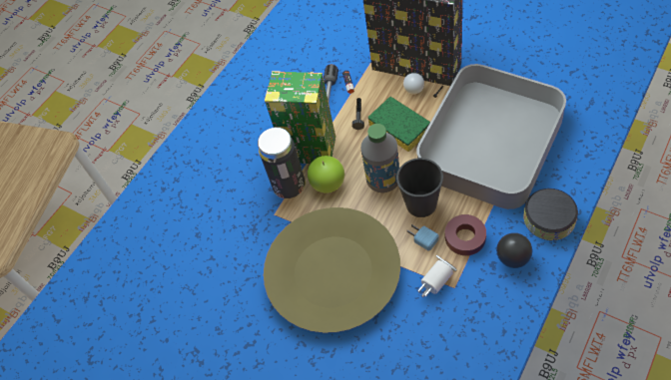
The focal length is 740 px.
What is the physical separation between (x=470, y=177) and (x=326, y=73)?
1.181ft

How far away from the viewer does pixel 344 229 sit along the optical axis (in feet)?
4.120

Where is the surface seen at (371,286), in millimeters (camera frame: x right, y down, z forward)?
(59, 157, 1195)

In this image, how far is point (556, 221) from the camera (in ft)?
3.882

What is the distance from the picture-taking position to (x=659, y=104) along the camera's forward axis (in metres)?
2.377

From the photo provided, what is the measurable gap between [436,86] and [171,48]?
64.79 inches

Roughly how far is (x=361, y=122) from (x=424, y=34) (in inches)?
7.71

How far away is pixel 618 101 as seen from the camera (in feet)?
4.385

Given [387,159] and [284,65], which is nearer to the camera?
[387,159]

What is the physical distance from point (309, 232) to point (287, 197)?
8.5 cm

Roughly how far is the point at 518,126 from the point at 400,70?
9.97 inches

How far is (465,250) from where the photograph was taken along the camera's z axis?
119.5cm

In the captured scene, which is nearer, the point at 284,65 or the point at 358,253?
the point at 358,253

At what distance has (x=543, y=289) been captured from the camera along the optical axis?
3.812ft

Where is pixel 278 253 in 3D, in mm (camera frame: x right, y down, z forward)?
(-96, 107, 1239)

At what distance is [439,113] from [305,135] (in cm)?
24.9

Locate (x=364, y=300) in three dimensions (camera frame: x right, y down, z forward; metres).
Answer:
(0.047, 0.177, 1.181)

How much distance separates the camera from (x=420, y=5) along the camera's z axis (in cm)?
125.3

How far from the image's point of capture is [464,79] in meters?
1.382

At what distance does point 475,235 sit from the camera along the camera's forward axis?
120.5 cm
